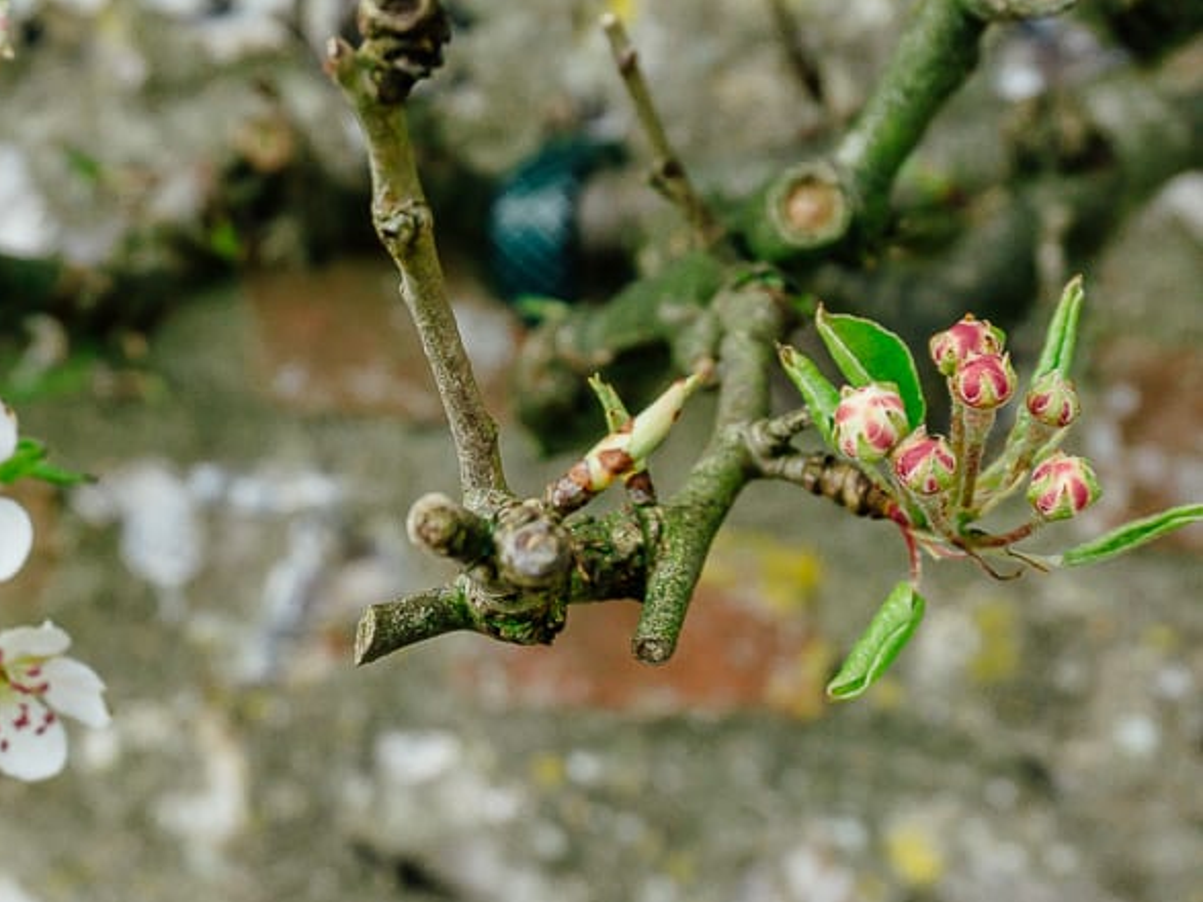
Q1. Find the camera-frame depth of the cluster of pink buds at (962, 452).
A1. About 13.3 inches.

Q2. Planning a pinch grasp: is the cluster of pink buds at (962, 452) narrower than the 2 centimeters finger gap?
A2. No.

